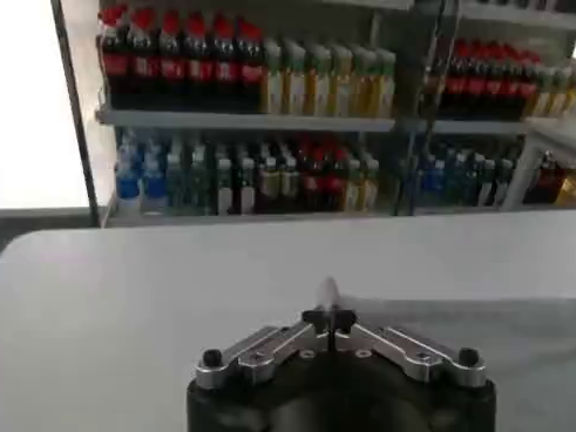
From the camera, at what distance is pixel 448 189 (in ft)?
4.651

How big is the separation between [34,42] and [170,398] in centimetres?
168.3

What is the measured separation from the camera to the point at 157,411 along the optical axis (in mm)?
258

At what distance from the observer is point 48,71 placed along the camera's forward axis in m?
1.535

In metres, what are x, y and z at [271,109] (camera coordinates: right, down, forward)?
(-0.048, -0.318, 1.171)

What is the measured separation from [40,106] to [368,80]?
51.14 inches

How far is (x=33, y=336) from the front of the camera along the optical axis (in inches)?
12.05

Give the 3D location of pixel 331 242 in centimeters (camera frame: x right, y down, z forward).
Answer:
(5.2, 3.1, 45.7)

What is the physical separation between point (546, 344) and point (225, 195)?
1024 mm

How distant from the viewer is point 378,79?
3.943 feet

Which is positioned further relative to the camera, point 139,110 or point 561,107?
point 561,107

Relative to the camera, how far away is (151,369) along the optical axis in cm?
28.6

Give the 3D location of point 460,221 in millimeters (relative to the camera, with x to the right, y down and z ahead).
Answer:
(241, 7, 528)

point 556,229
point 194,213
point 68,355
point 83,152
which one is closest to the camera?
point 68,355

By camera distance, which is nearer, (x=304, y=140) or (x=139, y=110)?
(x=139, y=110)

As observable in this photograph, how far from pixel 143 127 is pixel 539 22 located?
135.4cm

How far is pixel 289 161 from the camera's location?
126.3 centimetres

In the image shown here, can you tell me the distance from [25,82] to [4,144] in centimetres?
28.0

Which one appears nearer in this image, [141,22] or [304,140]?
[141,22]

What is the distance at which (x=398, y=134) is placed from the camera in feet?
4.144

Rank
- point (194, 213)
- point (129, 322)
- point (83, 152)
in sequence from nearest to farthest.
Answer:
point (129, 322)
point (83, 152)
point (194, 213)

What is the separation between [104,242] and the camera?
16.75 inches

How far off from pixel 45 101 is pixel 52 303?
1.549 m
